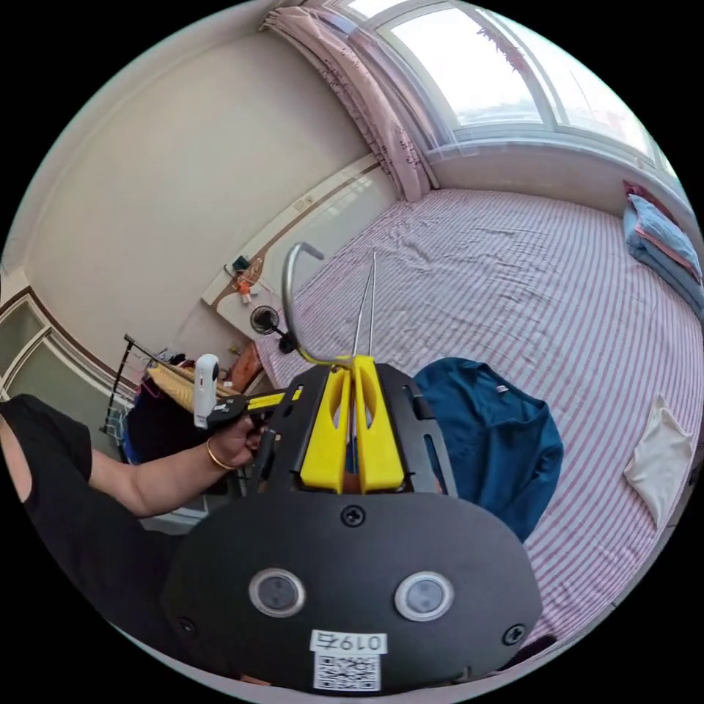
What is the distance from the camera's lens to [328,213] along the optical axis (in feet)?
4.17

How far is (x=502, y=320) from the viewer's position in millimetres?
557

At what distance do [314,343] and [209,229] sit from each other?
3.593 ft

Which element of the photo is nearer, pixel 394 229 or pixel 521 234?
pixel 521 234

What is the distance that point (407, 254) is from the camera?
1.01 m

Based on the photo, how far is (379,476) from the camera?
6.0 cm

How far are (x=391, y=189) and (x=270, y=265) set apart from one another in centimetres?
117.0

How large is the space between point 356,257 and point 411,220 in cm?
46.7

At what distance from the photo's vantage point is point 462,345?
60.9 centimetres

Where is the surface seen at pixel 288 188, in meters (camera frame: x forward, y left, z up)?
(1.102, 0.462, 1.176)

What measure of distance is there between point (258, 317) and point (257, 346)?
416 millimetres

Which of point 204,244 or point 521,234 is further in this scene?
point 204,244

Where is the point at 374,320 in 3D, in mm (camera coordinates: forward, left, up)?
(891, -87, 159)

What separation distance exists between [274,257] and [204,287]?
0.56 metres

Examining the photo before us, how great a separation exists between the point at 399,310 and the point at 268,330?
0.70 m

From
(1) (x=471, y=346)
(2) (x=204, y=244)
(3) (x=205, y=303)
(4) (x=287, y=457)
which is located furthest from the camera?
(3) (x=205, y=303)

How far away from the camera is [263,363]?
1219 mm

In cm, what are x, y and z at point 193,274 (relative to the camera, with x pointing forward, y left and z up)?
(109.4, 111.4, 57.0)

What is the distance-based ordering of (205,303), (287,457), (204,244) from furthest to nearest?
(205,303), (204,244), (287,457)

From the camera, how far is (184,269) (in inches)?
40.97

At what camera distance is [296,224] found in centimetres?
122.4

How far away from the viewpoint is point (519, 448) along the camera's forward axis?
369mm

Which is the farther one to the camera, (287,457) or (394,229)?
(394,229)
